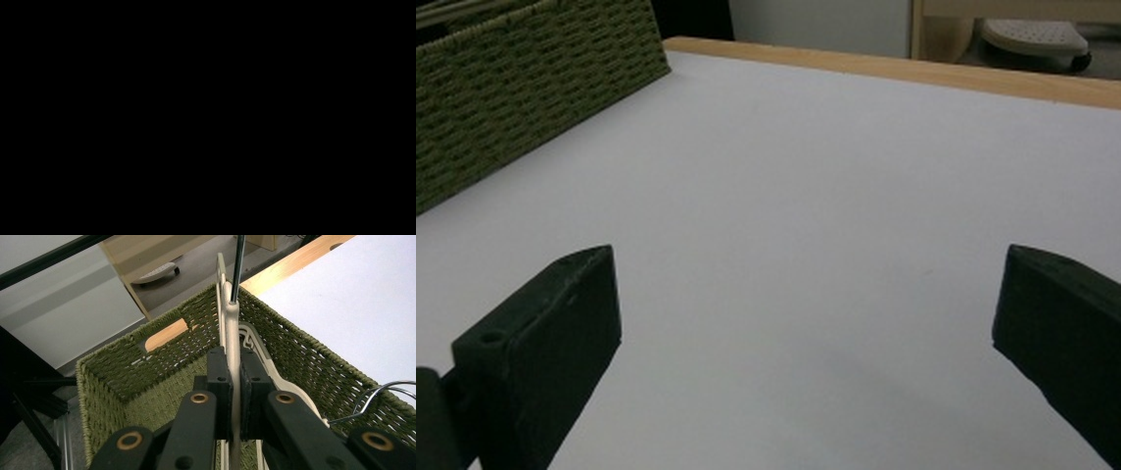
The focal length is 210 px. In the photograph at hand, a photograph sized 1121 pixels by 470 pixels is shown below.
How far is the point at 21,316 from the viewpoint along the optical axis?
1125 mm

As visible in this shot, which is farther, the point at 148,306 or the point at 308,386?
the point at 148,306

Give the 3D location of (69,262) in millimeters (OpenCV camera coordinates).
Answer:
(-724, -473, 1097)

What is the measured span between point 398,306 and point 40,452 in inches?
61.96

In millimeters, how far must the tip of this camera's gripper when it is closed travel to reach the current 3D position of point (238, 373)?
24

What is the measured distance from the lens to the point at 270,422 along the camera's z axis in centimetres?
7.3

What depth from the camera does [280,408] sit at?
6.6cm

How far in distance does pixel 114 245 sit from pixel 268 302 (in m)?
1.10

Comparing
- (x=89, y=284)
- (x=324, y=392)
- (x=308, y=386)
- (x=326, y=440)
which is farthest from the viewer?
(x=89, y=284)

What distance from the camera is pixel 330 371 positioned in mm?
217

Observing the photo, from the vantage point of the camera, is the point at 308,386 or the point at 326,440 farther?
the point at 308,386

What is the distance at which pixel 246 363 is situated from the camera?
9.1 centimetres

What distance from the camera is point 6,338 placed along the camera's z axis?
0.93 m

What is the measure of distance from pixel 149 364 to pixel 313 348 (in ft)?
0.82

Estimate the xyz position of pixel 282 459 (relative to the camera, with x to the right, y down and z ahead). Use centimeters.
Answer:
(2.3, 3.4, 6.7)

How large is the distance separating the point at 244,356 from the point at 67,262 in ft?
4.38

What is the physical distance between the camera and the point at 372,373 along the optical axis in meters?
0.30

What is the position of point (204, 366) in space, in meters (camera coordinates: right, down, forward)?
(-0.007, 0.025, 0.381)

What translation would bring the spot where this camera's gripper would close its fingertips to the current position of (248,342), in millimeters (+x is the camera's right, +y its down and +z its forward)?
(53, -22, 217)

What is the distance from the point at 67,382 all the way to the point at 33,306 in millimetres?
447

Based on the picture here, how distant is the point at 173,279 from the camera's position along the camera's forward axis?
1.85 m

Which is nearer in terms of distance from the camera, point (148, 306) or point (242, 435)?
point (242, 435)

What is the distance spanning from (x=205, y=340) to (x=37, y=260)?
0.81 metres

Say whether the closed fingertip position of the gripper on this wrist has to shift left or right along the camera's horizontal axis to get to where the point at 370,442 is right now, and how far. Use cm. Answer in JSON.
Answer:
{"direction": "right", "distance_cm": 3.2}

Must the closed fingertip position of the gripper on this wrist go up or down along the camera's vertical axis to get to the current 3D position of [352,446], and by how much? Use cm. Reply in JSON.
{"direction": "down", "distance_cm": 1.8}

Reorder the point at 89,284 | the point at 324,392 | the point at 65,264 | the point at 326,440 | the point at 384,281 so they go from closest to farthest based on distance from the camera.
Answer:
the point at 326,440 < the point at 324,392 < the point at 384,281 < the point at 65,264 < the point at 89,284

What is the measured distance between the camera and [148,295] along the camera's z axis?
1.80 metres
